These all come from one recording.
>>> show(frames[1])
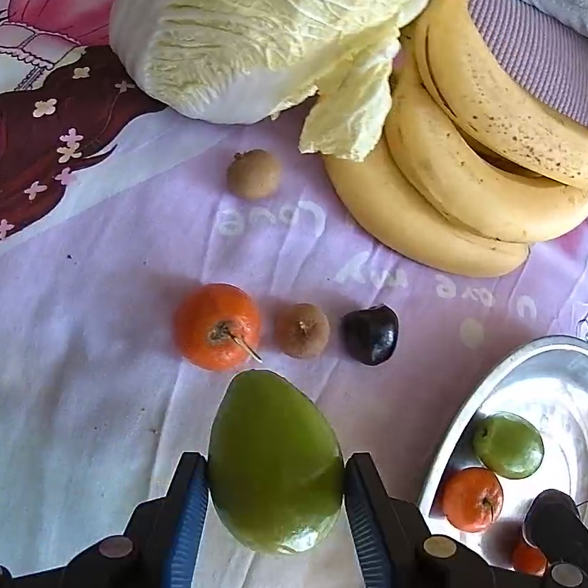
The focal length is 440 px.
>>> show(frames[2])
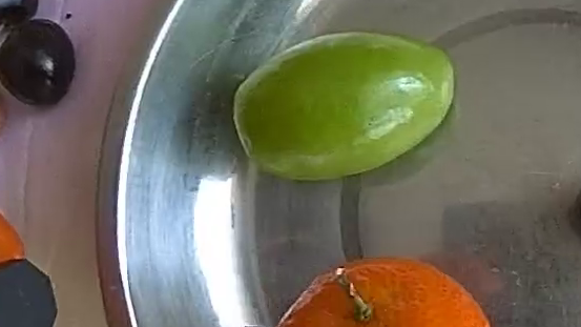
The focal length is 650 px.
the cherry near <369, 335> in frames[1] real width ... 0.030 m
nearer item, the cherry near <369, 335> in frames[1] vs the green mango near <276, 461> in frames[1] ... The green mango
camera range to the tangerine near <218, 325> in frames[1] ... 0.178 m
